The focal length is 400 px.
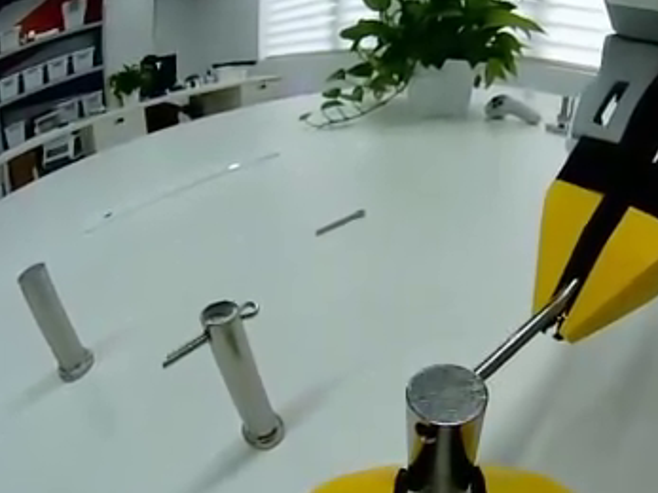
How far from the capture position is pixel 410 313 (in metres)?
0.22

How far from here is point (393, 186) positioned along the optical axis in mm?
407

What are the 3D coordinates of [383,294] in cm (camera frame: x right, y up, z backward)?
(3.3, -2.9, -23.7)

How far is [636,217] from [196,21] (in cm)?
586.1

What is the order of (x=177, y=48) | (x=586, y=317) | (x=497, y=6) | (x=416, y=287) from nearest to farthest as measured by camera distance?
1. (x=586, y=317)
2. (x=416, y=287)
3. (x=497, y=6)
4. (x=177, y=48)

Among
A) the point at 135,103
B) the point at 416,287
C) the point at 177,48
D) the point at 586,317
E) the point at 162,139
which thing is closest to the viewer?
the point at 586,317

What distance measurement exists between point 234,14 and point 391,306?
487.8 centimetres

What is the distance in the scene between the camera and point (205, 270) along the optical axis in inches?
11.29

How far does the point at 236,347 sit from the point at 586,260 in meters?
0.12

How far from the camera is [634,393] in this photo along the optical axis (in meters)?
0.14

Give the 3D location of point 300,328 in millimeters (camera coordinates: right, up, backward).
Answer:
(-16, -44, -217)

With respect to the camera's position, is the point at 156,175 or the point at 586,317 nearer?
the point at 586,317

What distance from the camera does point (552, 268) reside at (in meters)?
0.11

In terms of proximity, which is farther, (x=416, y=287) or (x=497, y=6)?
(x=497, y=6)

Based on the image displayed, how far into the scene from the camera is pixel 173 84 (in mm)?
3247

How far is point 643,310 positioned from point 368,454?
0.20 m

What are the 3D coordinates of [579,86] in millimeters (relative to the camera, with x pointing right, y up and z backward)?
(1335, 965, -1824)

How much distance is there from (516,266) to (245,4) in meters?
4.69

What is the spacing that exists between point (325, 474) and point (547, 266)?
11.1cm

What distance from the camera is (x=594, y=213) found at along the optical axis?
0.11 meters

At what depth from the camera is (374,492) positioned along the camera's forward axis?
8.3cm

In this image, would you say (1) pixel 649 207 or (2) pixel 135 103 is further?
(2) pixel 135 103

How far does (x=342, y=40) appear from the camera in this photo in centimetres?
313.7
